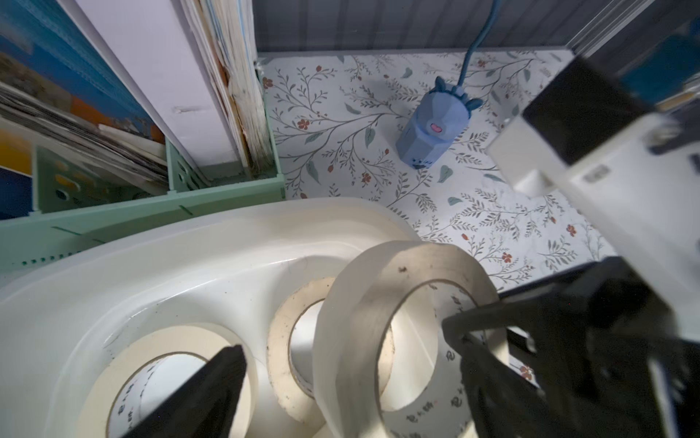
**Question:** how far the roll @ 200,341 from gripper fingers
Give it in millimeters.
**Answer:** Roughly 171 mm

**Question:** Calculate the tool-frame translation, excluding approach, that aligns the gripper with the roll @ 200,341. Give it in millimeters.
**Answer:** Left by 124 mm; down by 90 mm

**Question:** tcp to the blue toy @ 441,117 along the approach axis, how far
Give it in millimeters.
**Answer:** Roughly 220 mm

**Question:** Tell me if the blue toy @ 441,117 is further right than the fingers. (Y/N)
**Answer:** Y

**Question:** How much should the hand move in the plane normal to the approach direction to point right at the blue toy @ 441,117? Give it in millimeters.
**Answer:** Right by 99 mm; up by 59 mm

